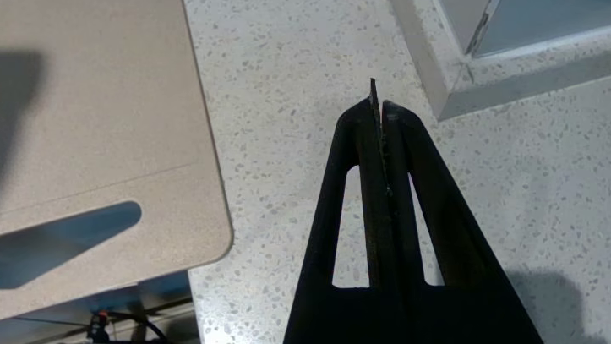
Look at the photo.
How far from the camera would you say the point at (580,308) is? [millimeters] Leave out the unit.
290

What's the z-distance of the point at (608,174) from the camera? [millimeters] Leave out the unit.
312

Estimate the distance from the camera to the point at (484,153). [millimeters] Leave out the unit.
318

